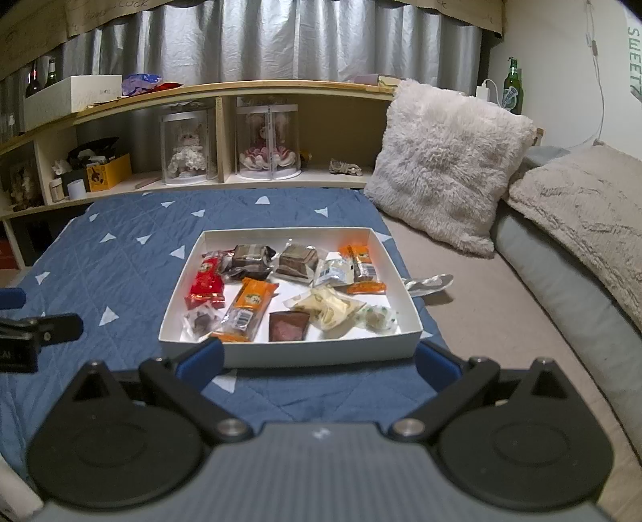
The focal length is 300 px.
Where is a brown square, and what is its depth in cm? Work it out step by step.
Location: (289, 325)
Opposite edges: (269, 326), (308, 326)
Size in pixels = 308 − 269 = 39 px
True size ≈ 5.2 cm
Depth = focal length × true size / size in pixels = 300 × 5.2 / 39 = 40.0 cm
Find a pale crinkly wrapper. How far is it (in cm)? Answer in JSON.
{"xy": [326, 308], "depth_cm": 38.7}
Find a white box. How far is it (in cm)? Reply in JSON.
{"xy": [289, 354], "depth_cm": 33.1}
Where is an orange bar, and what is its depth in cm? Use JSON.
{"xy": [249, 306], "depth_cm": 39.0}
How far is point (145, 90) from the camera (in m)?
0.650
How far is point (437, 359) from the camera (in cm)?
10.8
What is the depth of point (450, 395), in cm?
6.9
